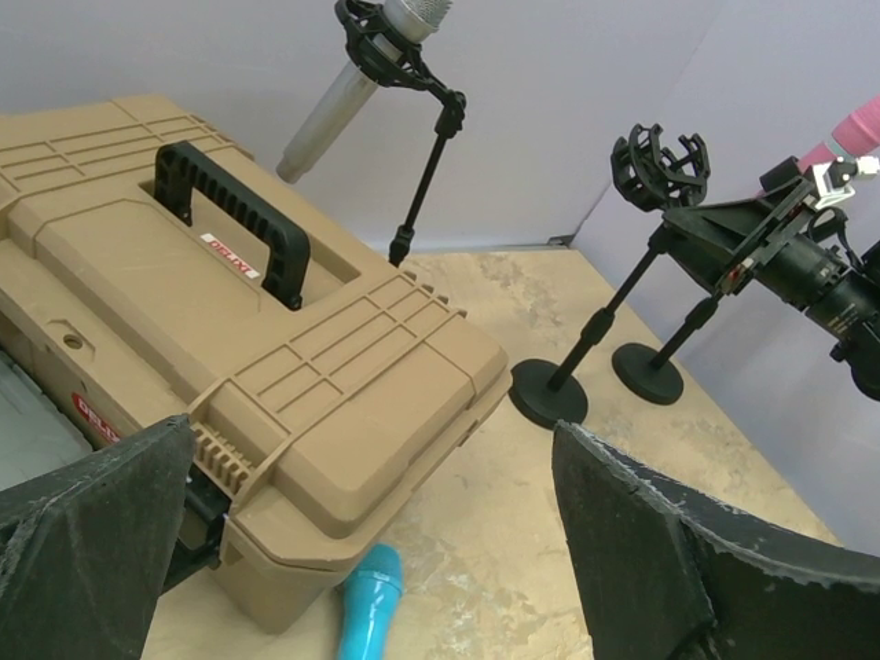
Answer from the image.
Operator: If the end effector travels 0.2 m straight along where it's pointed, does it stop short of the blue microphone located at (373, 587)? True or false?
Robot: false
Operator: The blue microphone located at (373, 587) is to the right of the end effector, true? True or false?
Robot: false
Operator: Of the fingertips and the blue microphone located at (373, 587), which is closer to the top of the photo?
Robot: the fingertips
